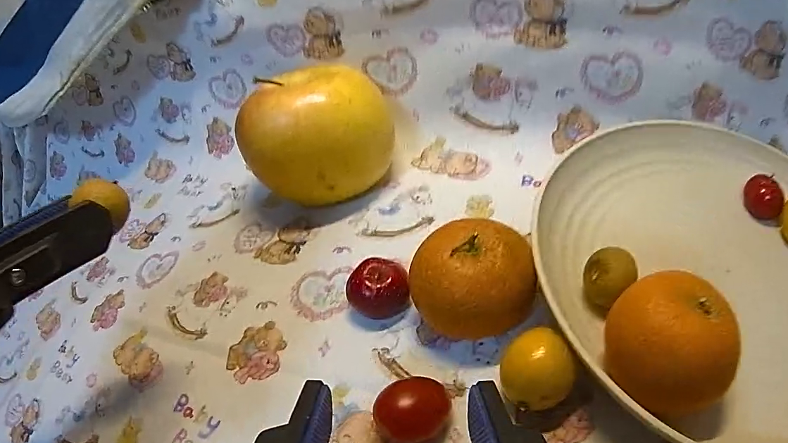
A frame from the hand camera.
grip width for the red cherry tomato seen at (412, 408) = 2.6 centimeters
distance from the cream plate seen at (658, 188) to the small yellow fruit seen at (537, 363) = 13.5 centimeters
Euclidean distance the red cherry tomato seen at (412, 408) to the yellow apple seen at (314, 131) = 14.3 centimeters
